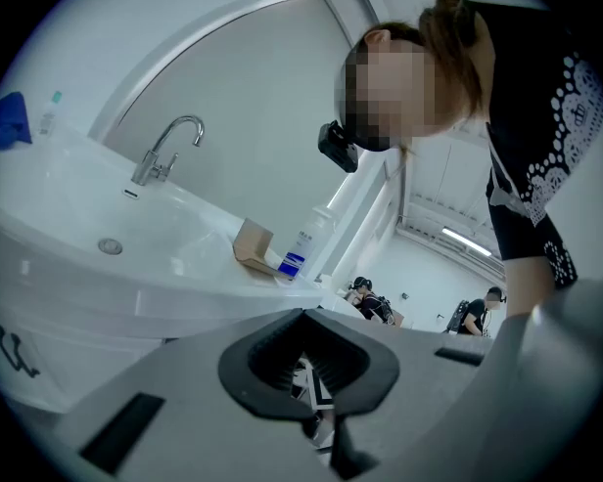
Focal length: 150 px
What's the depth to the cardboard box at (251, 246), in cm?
Around 46.6 cm.
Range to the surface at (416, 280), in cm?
Around 337.4 cm.
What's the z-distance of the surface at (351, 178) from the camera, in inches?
Around 58.2 in.
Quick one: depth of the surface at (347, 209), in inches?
Around 56.6 in.
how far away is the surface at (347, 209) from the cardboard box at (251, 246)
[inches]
Around 47.6 in.
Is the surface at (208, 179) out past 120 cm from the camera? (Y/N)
N.
